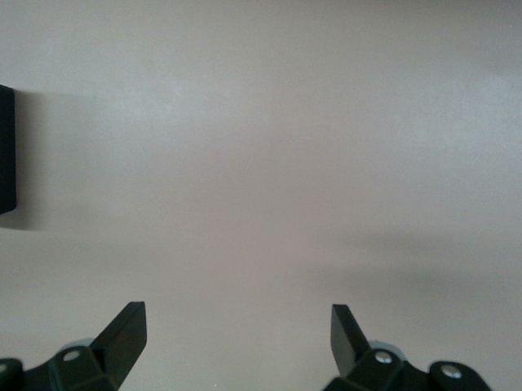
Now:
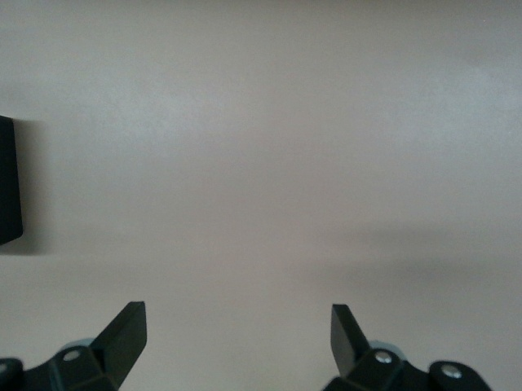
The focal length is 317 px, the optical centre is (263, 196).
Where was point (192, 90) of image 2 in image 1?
[198, 75]
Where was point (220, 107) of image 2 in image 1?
[226, 95]
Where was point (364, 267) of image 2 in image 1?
[359, 272]
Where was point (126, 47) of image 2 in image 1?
[133, 25]
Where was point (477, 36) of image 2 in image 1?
[501, 41]
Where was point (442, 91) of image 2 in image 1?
[458, 97]
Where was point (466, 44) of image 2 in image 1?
[489, 49]
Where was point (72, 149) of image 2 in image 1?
[72, 125]
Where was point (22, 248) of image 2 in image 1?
[15, 221]
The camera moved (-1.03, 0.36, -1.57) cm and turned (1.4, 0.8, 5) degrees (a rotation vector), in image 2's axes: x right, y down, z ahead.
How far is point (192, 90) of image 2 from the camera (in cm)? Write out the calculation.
In image 1: (198, 75)
Lens distortion: small
Corrected for the turn = (198, 75) rotated by (-1.4, -0.8, -5) degrees = (184, 90)
Disparity in x = 184 − 192 = -8 px, too small to triangulate
Estimated depth ≈ 55.0 cm
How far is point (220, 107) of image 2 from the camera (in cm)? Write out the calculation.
In image 1: (226, 95)
Lens distortion: small
Corrected for the turn = (226, 95) rotated by (-1.4, -0.8, -5) degrees = (214, 107)
Disparity in x = 214 − 220 = -6 px, too small to triangulate
Estimated depth ≈ 55.2 cm
